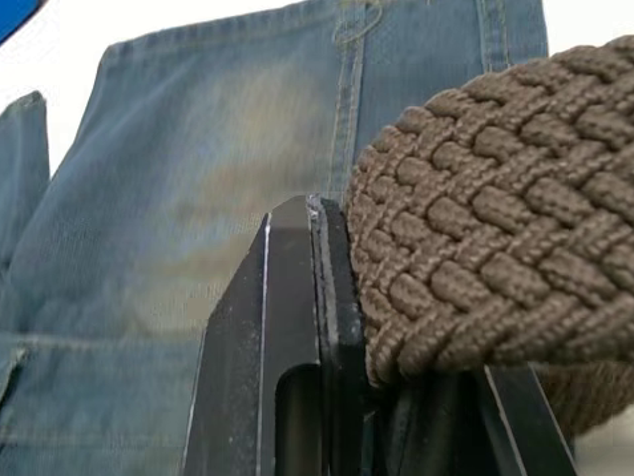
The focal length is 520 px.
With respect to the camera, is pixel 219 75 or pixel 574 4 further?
pixel 219 75

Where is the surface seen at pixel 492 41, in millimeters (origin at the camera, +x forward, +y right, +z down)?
(228, 78, -88)

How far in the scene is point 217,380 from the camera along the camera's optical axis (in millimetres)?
61

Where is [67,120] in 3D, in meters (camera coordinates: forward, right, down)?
(0.380, -0.185, -0.087)

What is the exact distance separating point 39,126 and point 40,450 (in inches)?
9.93

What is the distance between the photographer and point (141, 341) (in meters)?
0.237

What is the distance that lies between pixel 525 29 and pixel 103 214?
23.9cm

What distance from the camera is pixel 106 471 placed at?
21.4 centimetres

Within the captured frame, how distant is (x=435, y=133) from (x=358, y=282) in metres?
0.022

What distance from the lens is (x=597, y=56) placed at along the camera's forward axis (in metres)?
0.061

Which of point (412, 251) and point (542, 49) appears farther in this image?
point (542, 49)

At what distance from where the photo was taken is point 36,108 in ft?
1.319

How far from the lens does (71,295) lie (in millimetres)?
274

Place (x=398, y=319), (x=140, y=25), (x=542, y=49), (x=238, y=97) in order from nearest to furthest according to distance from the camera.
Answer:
(x=398, y=319)
(x=542, y=49)
(x=238, y=97)
(x=140, y=25)

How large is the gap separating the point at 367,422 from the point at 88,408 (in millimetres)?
201

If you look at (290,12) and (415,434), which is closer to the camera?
(415,434)

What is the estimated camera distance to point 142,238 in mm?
274

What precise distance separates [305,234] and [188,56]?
29.8 centimetres

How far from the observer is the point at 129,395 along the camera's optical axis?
0.737 ft

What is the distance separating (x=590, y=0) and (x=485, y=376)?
21.9 cm

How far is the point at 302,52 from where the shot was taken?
0.930 feet

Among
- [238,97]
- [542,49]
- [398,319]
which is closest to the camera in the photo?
[398,319]

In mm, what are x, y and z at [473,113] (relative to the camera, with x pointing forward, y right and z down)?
(65, 20, -16)
